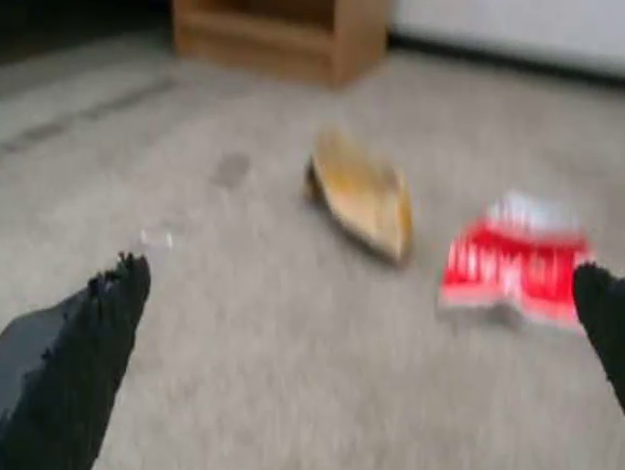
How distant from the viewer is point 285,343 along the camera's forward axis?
0.45m

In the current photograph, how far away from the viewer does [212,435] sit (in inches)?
14.44

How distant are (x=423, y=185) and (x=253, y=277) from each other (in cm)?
30.3

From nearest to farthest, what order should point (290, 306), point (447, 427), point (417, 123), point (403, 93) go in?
point (447, 427)
point (290, 306)
point (417, 123)
point (403, 93)

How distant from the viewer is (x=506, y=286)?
49.5cm

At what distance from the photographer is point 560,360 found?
0.45 meters

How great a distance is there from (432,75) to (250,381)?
0.93 m

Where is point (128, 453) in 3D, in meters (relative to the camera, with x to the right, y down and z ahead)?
(-0.124, 0.111, 0.351)

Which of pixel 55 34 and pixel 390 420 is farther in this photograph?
pixel 55 34

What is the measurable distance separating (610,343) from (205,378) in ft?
1.12

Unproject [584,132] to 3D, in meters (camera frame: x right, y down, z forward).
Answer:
(0.497, -0.140, 0.958)

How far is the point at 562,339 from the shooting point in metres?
0.47

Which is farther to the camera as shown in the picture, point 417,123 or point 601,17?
point 601,17

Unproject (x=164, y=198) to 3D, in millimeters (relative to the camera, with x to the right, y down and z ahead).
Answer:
(-181, -33, 652)

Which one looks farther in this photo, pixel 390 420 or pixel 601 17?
pixel 601 17

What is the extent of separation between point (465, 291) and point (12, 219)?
0.49 metres

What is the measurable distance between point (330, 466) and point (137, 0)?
156.3 cm

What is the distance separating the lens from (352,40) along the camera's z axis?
1109 millimetres

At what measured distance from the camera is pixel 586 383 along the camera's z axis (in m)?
0.43

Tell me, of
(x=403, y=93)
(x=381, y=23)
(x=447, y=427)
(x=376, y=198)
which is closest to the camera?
(x=447, y=427)

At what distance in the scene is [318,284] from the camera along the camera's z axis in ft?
1.71

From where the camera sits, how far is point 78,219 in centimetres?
60.2

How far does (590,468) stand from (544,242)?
19.6cm
